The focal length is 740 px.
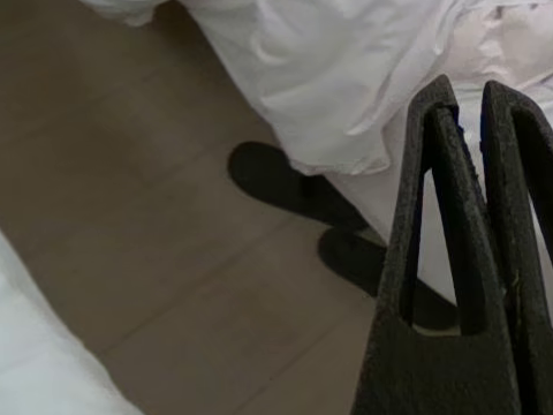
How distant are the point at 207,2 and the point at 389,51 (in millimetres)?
403

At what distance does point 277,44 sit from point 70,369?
38.6 centimetres

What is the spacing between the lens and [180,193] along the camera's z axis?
1.367 metres

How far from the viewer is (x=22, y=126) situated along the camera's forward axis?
139.1cm

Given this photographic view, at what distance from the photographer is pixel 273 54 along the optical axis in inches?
32.48

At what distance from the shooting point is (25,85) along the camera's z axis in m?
1.434

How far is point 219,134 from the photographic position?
1438mm

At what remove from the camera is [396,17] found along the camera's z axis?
762 millimetres

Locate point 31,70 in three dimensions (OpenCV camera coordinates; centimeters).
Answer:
(-43.8, -25.6, 145.3)

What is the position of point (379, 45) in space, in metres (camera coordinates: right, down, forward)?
(0.110, -0.172, 0.772)

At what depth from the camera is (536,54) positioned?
2.549 feet

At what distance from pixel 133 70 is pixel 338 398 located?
72.8 cm

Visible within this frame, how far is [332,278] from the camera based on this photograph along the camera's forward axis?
132.3cm

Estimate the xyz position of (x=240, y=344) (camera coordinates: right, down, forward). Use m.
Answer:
(-0.049, 0.214, 1.245)

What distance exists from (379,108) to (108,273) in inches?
25.10

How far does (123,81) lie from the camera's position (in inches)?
57.87
